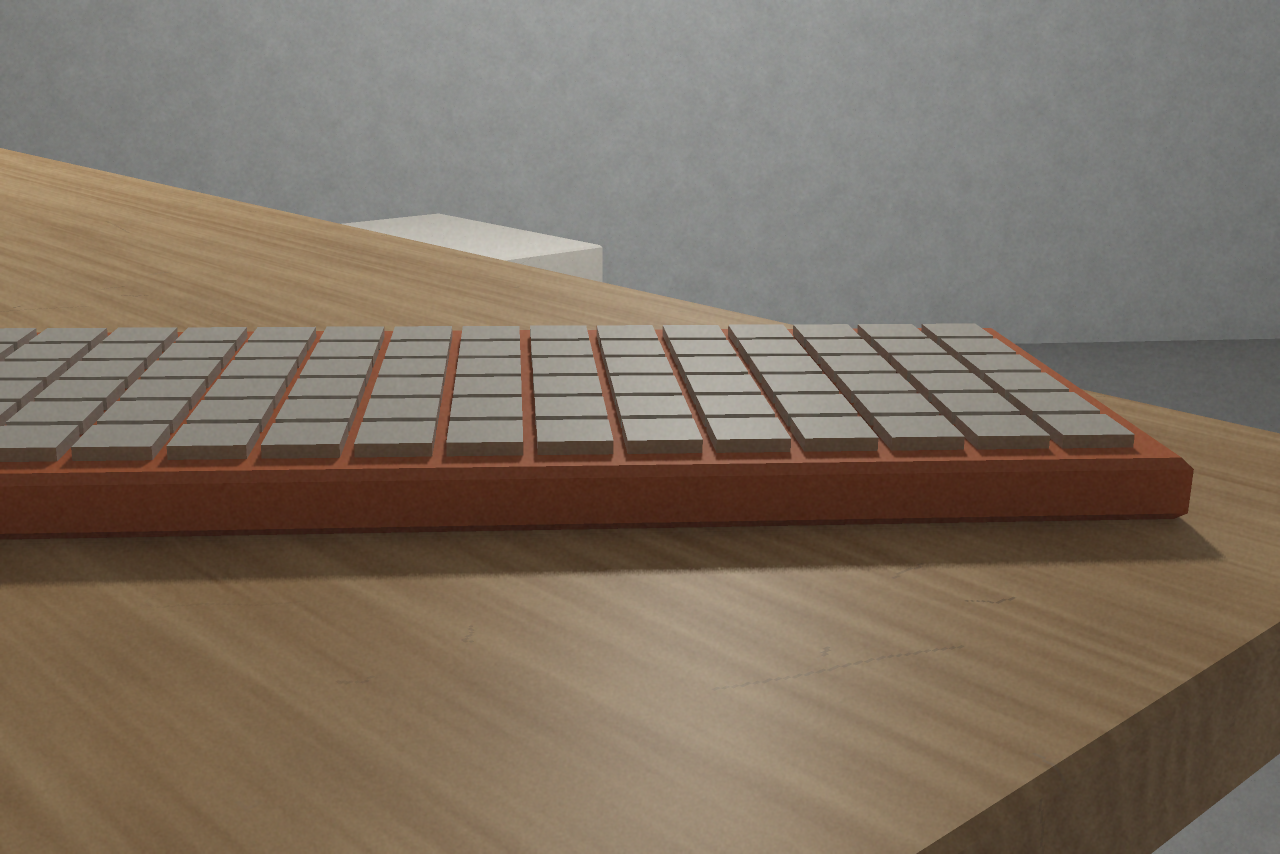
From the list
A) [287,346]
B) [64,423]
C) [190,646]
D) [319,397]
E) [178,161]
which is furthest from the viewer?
[178,161]

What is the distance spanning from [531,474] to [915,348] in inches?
5.43

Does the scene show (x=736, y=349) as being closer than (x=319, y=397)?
No

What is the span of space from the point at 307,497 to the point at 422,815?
0.109 meters

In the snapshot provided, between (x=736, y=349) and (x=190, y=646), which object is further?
(x=736, y=349)

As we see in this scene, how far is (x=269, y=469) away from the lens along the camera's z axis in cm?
28.7

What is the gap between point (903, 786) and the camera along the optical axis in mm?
201

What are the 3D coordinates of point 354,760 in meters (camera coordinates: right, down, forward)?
(-0.041, 0.048, 0.205)

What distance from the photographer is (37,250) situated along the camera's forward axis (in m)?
0.607

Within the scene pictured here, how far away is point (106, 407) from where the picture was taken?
0.326 meters

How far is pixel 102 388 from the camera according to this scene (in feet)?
1.091

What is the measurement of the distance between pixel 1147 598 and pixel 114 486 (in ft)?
0.662

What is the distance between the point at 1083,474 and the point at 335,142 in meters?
3.362

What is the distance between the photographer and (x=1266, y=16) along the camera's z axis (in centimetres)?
372.0

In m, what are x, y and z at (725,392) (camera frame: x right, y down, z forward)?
(0.020, -0.008, 0.338)

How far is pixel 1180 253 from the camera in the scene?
3.877 m

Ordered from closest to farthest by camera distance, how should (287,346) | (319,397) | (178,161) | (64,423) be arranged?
(64,423) → (319,397) → (287,346) → (178,161)

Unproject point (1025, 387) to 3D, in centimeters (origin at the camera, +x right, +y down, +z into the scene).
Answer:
(9.4, -1.0, 34.6)

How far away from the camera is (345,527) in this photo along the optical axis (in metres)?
0.289

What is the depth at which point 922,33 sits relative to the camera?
3.605m

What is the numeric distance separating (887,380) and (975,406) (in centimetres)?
2.8

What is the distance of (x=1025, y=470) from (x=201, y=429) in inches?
6.90

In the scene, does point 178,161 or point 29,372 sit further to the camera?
point 178,161
